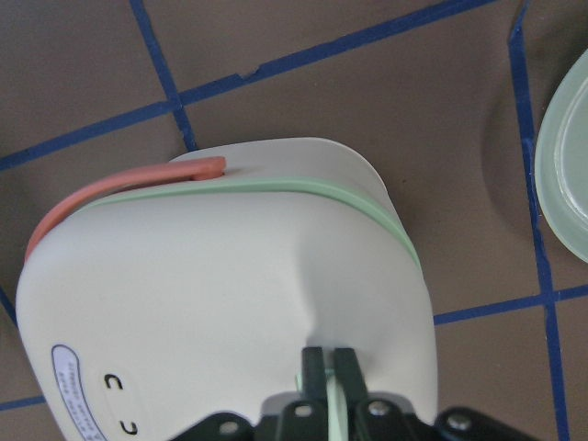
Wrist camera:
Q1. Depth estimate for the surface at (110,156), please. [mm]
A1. It's roughly 345 mm from the lens.

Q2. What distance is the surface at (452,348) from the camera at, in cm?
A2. 37.6 cm or so.

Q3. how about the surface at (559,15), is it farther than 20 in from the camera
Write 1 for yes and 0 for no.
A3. 0

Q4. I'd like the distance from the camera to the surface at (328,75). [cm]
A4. The surface at (328,75) sits about 30.6 cm away.

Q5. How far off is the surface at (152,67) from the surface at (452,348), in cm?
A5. About 34.0 cm apart.

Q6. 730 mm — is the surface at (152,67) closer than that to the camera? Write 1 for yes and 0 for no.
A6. 1

